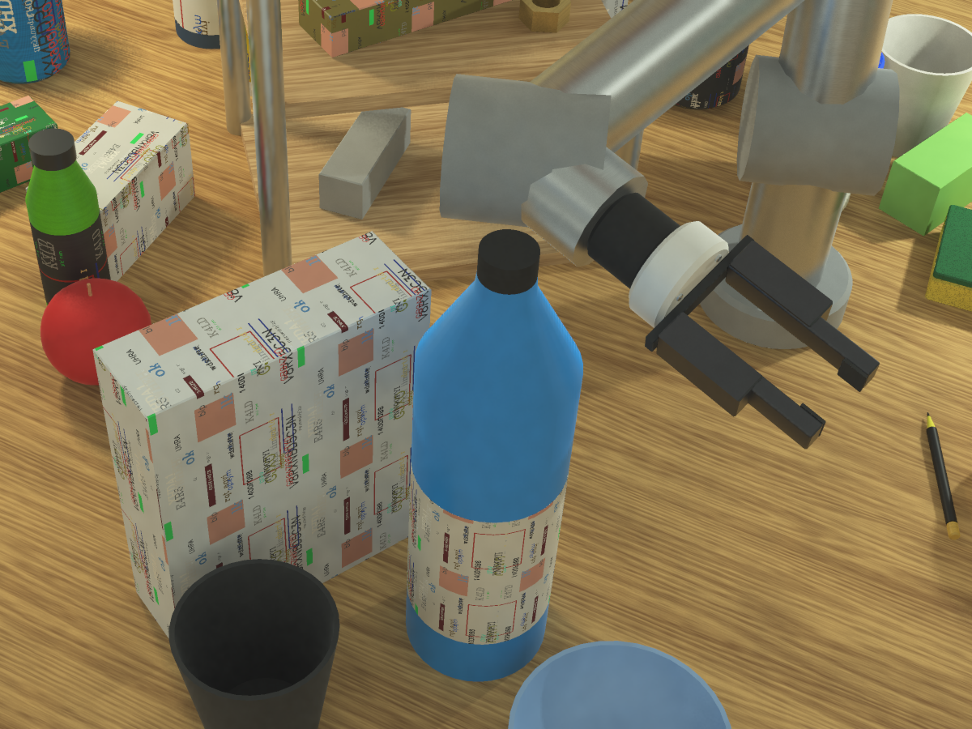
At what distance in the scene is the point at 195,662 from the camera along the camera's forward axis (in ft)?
2.819

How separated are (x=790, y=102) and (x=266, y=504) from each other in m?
0.442

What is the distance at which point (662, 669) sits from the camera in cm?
90.7

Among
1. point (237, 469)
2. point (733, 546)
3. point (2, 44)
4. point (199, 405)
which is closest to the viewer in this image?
point (199, 405)

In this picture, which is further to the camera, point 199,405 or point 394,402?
point 394,402

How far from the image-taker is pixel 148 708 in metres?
0.899

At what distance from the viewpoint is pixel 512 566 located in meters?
0.846

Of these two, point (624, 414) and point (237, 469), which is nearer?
point (237, 469)

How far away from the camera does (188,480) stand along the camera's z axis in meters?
0.821

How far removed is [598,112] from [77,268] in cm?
40.6

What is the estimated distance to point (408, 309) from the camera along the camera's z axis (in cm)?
84.7

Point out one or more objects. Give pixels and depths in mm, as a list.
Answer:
- cup (924,89): 1255 mm
- pen (942,480): 1051 mm

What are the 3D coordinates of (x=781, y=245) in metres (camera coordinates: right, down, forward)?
(0.214, -0.086, 1.100)

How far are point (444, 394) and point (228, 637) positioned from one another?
0.226 m

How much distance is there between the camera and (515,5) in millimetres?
1126

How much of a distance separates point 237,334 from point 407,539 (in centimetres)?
24.0

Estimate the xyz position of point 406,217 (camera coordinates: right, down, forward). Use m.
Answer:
(-0.063, -0.117, 1.206)

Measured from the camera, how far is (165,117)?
118.0 cm
